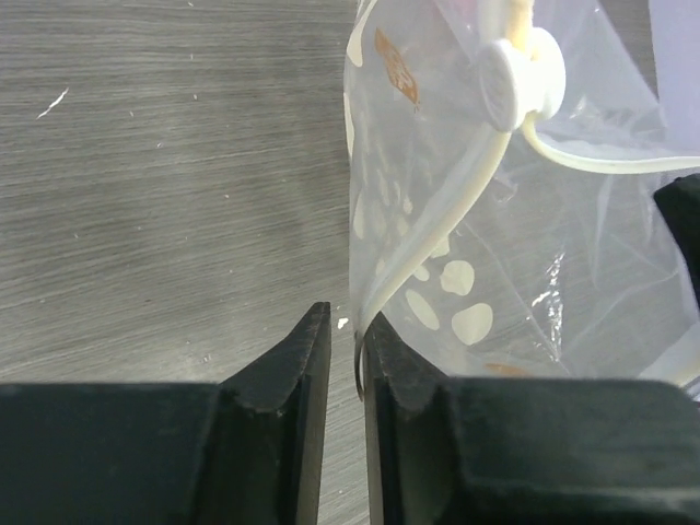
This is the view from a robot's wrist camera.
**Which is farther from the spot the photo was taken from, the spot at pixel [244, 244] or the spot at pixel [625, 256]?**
the spot at pixel [625, 256]

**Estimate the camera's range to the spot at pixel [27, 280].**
10 inches

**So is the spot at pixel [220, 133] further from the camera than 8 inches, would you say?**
yes

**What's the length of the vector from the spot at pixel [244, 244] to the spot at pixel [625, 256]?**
18 inches

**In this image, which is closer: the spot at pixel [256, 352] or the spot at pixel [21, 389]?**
the spot at pixel [21, 389]

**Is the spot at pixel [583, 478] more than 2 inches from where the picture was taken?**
no

